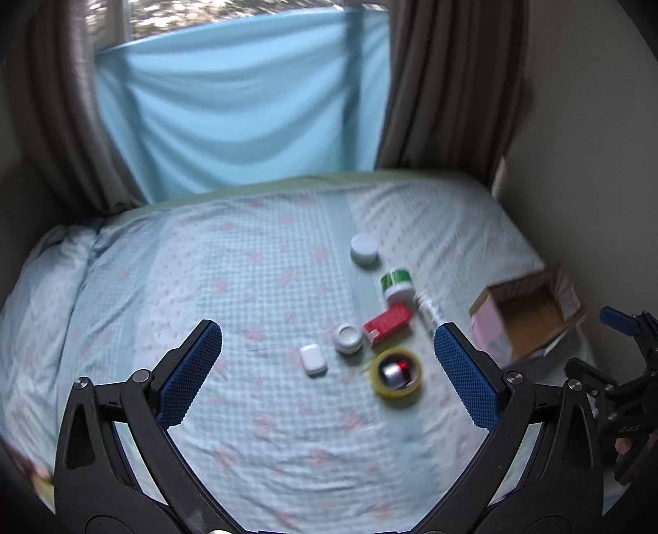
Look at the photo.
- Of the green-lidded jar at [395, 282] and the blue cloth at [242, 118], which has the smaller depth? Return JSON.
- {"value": "green-lidded jar"}
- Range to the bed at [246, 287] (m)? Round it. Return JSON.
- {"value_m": 0.57}
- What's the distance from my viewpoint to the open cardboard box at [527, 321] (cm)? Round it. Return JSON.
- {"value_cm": 48}
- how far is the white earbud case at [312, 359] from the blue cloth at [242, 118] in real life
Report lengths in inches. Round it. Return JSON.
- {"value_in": 36}
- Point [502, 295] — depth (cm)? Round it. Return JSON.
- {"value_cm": 49}
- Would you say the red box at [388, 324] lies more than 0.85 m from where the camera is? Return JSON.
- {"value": false}
